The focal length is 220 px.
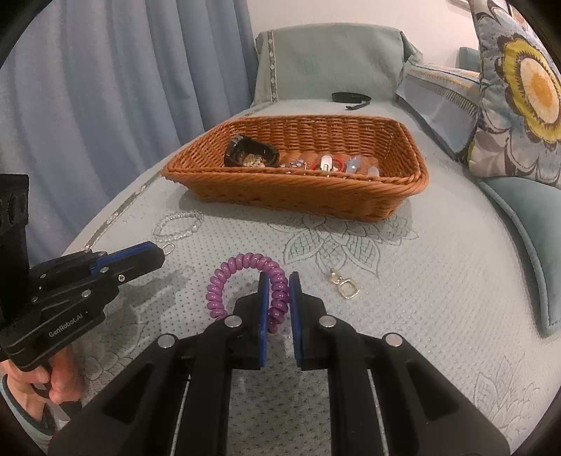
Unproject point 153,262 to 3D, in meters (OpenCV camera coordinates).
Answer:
(-0.094, 0.026, 0.139)

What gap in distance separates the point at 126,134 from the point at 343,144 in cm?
57.3

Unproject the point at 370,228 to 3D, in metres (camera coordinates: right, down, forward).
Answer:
(0.088, 0.001, 0.197)

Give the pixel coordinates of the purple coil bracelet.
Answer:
(245,281)

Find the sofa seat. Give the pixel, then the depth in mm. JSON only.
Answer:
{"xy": [438, 281], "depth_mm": 143}

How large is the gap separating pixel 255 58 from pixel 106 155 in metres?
1.023

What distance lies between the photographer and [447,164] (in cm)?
30.2

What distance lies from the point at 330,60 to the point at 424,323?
3.736 feet

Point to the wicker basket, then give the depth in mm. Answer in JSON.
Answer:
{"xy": [302, 182], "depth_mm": 163}

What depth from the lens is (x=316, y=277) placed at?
16.5cm

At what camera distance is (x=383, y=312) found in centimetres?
13.4

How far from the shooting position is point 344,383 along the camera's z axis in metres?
0.049

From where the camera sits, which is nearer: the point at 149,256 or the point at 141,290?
the point at 149,256

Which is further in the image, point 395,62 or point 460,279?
point 395,62

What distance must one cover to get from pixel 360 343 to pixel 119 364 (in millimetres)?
188

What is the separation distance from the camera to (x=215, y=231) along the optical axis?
226 millimetres

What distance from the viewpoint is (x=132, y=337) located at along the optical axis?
0.138 meters

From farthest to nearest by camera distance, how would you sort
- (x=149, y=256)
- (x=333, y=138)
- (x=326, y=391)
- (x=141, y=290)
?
(x=333, y=138)
(x=141, y=290)
(x=149, y=256)
(x=326, y=391)

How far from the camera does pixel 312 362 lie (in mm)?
65

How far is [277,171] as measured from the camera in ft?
0.574
